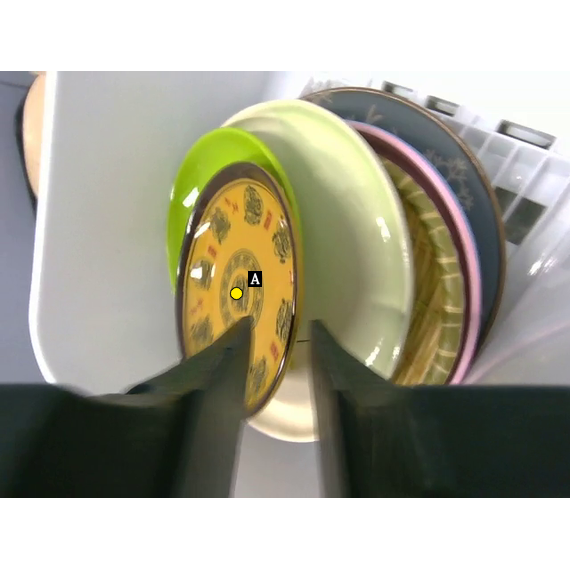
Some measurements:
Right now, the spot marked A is 2.8 inches from the gripper tips.
